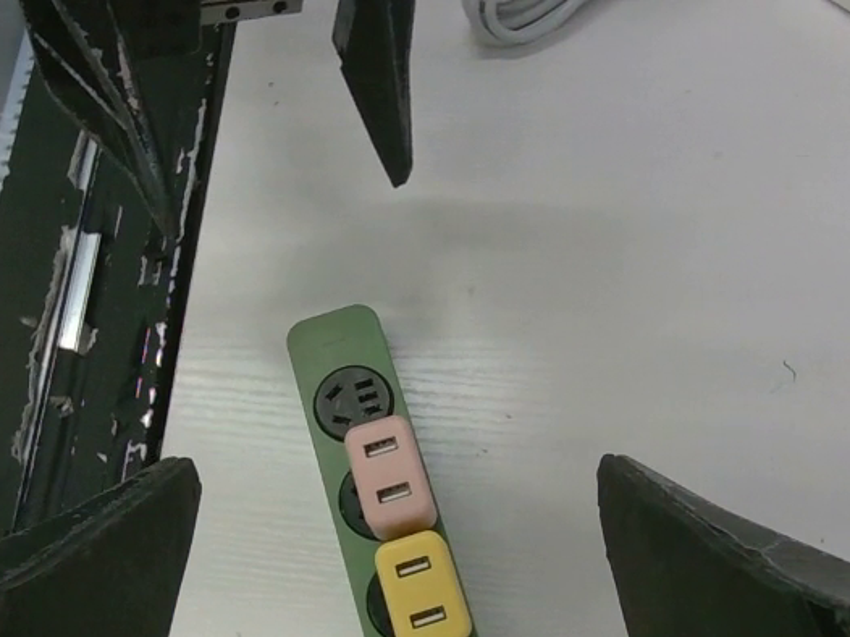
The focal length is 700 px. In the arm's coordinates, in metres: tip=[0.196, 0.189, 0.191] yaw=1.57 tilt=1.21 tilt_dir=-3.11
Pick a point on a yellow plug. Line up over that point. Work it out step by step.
Yellow plug: at (420, 586)
Going straight down, the gripper lands at: (417, 532)
Offset right in the image ≈ 0.001 m
Offset up in the image ≈ -0.019 m
Image right, in the arm's axes = (cos(yaw), sin(yaw)) = (cos(1.57), sin(1.57)) = (0.001, 1.000)
Image up, in the arm's axes = (-sin(yaw), cos(yaw)) = (-1.000, 0.001)
Move = offset right × image right + offset up × image up = 0.001 × (0.001, 1.000) + (-0.019) × (-1.000, 0.001) = (0.019, 0.001) m
New position = tip + move = (0.196, 0.189) + (0.019, 0.001) = (0.215, 0.190) m
Distance to move = √(0.019² + 0.001²) = 0.019 m
Lined up before the move (within 0.02 m)? 0.019 < 0.02, so yes
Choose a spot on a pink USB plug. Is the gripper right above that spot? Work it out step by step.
Pink USB plug: at (382, 445)
Going straight down, the gripper lands at: (417, 532)
Offset right in the image ≈ -0.013 m
Offset up in the image ≈ 0.033 m
Image right, in the arm's axes = (cos(yaw), sin(yaw)) = (cos(1.57), sin(1.57)) = (0.001, 1.000)
Image up, in the arm's axes = (-sin(yaw), cos(yaw)) = (-1.000, 0.001)
Move = offset right × image right + offset up × image up = -0.013 × (0.001, 1.000) + 0.033 × (-1.000, 0.001) = (-0.033, -0.013) m
New position = tip + move = (0.196, 0.189) + (-0.033, -0.013) = (0.163, 0.176) m
Distance to move = √((-0.033)² + (-0.013)²) = 0.035 m
Lined up (within 0.02 m)? 0.035 ≥ 0.02, so no
